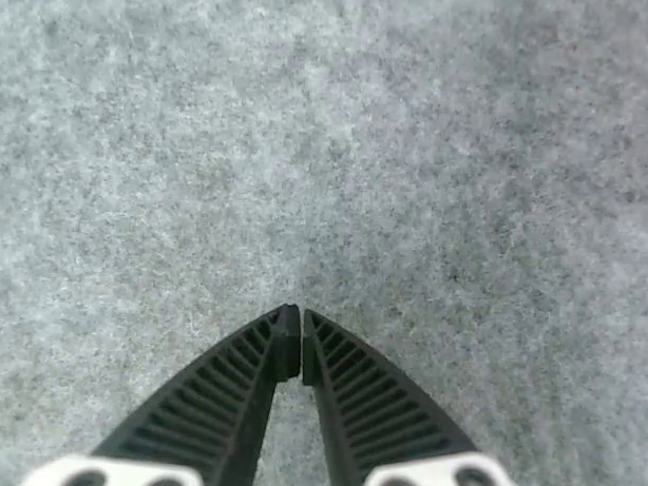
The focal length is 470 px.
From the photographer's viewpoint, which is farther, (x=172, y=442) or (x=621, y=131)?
(x=621, y=131)

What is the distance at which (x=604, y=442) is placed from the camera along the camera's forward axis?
0.425 feet

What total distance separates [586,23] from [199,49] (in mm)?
116

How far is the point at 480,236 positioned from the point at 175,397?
92 millimetres

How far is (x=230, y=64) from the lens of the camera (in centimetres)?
14.4

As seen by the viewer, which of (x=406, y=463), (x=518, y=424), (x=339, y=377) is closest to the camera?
(x=406, y=463)

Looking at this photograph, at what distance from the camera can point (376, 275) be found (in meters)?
0.138

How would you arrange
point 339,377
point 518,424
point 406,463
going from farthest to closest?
1. point 518,424
2. point 339,377
3. point 406,463

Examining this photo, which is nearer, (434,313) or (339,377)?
(339,377)

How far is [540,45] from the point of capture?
0.140 metres

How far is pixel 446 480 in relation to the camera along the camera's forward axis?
7.1 cm

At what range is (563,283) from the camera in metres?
0.136

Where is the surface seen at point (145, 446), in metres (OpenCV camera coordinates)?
(-0.030, 0.034, 0.081)

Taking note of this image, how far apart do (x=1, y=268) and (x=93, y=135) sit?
0.047 m

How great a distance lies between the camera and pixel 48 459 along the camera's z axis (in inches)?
5.37

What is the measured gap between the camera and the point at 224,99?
144 mm

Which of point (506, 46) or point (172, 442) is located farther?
point (506, 46)

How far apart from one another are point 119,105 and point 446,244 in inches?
4.17

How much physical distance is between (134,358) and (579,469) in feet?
0.418

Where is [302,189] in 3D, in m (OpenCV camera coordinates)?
(-0.006, -0.016, 0.140)

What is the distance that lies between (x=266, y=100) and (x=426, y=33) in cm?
5.2

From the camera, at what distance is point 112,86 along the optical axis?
0.145m

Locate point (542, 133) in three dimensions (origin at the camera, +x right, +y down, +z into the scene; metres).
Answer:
(0.064, -0.032, 0.139)
